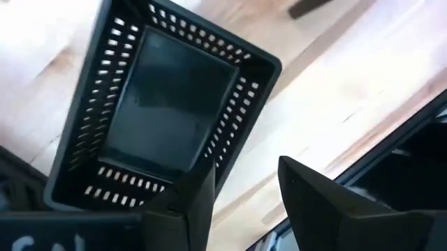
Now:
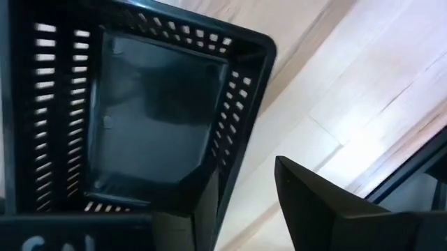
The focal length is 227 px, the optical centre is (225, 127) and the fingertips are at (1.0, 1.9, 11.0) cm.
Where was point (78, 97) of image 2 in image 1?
[117, 76]
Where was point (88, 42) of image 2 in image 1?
[135, 35]
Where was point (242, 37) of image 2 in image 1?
[260, 56]
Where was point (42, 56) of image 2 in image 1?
[111, 41]
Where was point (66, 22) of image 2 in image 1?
[129, 19]
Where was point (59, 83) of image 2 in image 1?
[112, 63]
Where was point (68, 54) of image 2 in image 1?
[123, 42]
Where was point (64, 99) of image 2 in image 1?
[111, 75]
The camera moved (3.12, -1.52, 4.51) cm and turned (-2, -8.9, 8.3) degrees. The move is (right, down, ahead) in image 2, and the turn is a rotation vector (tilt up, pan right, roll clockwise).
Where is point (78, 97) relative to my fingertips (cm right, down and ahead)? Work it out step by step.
Same point in image 1: (117, 76)
Lens distortion: small
With the camera's turn undone = (117, 76) rotated by (2, 8.9, -8.3) degrees = (151, 84)
Disparity in x = 151 − 78 = 73 px
Pixels from centre = 151 − 225 = -74 px
Depth = (focal length × move right − pixels from centre × move ahead) / disparity = (227 × 3.12 − (-74) × 4.51) / 73 = (708.24 − (-333.74)) / 73 = 1041.98 / 73 = 14.3 cm
Right of the camera = (x − centre x) × depth / focal length = (78 − 225) × 14.3 / 227 = -9.3 cm
Down from the camera = (y − centre y) × depth / focal length = (97 − 127) × 14.3 / 227 = -1.9 cm
Offset = (right, down, depth) − fingertips = (-9.3, -1.9, 14.3) − (1.0, 1.9, 11.0) = (-10.3, -3.8, 3.3) cm
Between the fingers? no
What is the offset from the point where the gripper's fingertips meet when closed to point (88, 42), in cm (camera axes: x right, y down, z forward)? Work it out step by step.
Same point in image 1: (135, 35)
Lens distortion: small
With the camera's turn undone = (135, 35) rotated by (2, 8.9, -8.3) degrees = (161, 42)
Disparity in x = 161 − 88 = 73 px
Pixels from centre = 161 − 225 = -64 px
Depth = (focal length × move right − pixels from centre × move ahead) / disparity = (227 × 3.12 − (-64) × 4.51) / 73 = (708.24 − (-288.64)) / 73 = 996.88 / 73 = 13.7 cm
Right of the camera = (x − centre x) × depth / focal length = (88 − 225) × 13.7 / 227 = -8.3 cm
Down from the camera = (y − centre y) × depth / focal length = (42 − 127) × 13.7 / 227 = -5.1 cm
Offset = (right, down, depth) − fingertips = (-8.3, -5.1, 13.7) − (1.0, 1.9, 11.0) = (-9.3, -7.0, 2.7) cm
Between the fingers? no
